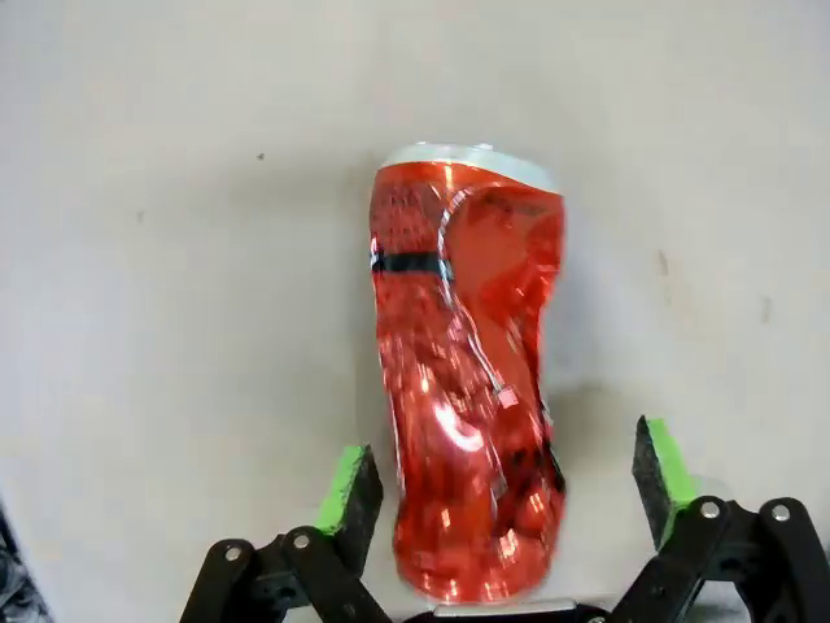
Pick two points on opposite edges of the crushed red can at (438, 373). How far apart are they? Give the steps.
Real size ≈ 4.3 cm
Edges: (383, 374), (539, 373)
Size in the image = √((539 - 383)² + (374 - 373)²) = 156 px
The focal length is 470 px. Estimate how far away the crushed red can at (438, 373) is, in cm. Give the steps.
Depth = focal length × real size / size in the image = 470 × 4.3 / 156 = 13.0 cm
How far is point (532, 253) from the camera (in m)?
0.120
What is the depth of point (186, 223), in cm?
15.3
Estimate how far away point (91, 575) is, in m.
0.175
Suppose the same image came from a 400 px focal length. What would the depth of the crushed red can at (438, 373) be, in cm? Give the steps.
Depth = focal length × real size / size in the image = 400 × 4.3 / 156 = 11.0 cm
